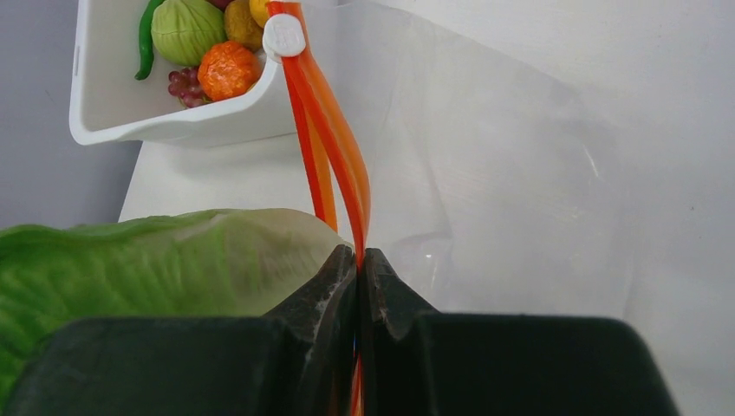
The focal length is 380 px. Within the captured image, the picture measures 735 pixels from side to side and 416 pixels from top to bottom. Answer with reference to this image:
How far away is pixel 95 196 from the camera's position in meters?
0.62

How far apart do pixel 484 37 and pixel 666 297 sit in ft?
0.93

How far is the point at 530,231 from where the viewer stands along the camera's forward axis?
343 mm

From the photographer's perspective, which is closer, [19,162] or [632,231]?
[632,231]

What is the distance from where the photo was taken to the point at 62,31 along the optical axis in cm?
51.5

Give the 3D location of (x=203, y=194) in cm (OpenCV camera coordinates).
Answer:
(-23.4, -1.7, 54.0)

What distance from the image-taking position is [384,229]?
16.04 inches

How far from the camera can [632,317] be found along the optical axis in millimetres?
303

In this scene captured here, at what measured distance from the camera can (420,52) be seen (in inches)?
16.02

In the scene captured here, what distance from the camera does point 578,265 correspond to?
32.3cm

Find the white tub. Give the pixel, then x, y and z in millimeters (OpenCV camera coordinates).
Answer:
(130,130), at (-248, -80, 392)

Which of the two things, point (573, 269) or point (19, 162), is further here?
point (19, 162)

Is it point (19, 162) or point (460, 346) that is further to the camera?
point (19, 162)

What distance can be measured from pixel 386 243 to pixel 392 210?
0.04 m

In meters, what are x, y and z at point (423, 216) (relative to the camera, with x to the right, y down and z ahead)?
(0.061, 0.010, 0.389)

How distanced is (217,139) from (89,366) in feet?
1.59

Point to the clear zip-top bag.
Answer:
[485, 165]

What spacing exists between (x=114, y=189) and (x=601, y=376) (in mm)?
754

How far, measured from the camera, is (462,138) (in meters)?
0.38

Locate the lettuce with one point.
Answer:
[148, 260]
